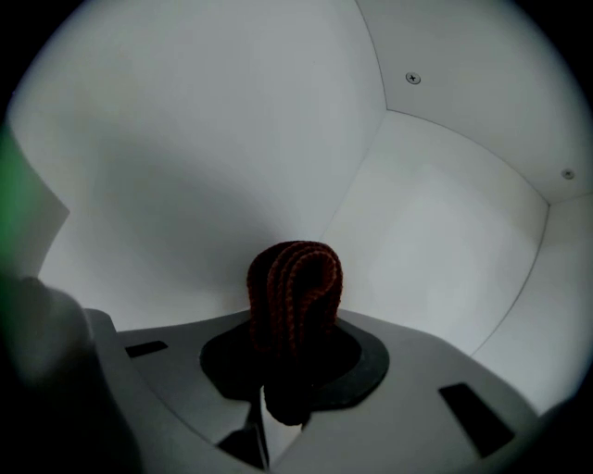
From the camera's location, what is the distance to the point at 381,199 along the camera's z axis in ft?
0.455

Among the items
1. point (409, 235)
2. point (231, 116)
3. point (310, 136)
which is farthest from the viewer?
point (409, 235)

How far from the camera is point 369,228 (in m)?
0.147

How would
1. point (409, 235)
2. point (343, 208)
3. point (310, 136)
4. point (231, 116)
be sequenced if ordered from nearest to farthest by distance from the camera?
1. point (231, 116)
2. point (310, 136)
3. point (409, 235)
4. point (343, 208)

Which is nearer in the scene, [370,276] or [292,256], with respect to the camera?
[292,256]

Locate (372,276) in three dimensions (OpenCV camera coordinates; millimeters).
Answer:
(83, 46, 144)

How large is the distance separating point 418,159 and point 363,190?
0.238ft

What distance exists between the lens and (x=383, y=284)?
137 millimetres

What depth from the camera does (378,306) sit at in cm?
13.8

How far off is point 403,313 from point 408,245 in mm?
76

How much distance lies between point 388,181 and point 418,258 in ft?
0.290

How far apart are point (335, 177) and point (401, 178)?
2.99 inches

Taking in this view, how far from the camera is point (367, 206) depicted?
0.147 m

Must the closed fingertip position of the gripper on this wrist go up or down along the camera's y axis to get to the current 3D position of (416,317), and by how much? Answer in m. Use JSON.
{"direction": "down", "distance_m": 0.037}

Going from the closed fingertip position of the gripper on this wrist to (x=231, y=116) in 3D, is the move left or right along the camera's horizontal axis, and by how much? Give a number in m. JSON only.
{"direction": "left", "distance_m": 0.030}

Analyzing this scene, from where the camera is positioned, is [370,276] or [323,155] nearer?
[323,155]

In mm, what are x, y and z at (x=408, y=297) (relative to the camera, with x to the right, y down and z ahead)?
(119, 67, 122)

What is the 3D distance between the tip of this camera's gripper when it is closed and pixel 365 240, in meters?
0.105

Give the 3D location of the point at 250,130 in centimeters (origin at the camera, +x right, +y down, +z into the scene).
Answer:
(-2.8, -6.2, 6.8)

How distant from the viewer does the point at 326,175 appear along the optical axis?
4.67 inches

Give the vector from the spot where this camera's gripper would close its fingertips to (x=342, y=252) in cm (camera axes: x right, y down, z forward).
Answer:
(6.0, -3.3, 5.6)

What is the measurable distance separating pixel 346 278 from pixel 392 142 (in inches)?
6.74

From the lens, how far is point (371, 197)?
0.475 ft

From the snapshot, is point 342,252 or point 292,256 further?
point 342,252

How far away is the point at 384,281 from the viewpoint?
13.6 centimetres

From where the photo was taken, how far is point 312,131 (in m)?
0.085
